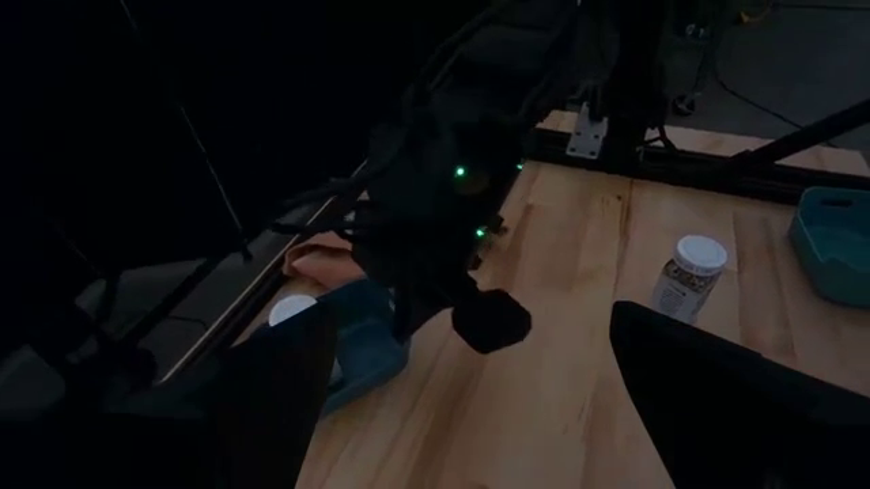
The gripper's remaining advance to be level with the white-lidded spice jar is 288 millimetres.
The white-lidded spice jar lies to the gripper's right.
